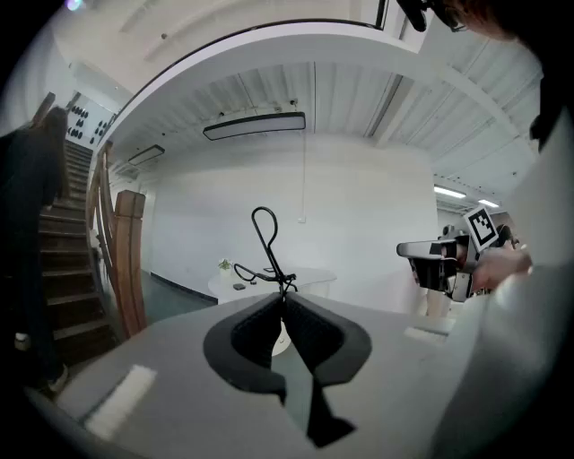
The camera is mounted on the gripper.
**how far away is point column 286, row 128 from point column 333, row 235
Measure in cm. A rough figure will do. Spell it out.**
one hundred thirty-one centimetres

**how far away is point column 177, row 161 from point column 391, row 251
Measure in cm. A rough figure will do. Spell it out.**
three hundred eighty-three centimetres

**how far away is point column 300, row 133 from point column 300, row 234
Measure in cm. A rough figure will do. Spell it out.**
one hundred forty-seven centimetres

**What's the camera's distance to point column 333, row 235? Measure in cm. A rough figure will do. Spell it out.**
one hundred fifty-eight centimetres

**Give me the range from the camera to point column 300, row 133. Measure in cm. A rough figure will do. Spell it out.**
one hundred seventy-three centimetres

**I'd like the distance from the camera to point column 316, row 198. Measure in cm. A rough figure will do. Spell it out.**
one hundred sixty-four centimetres

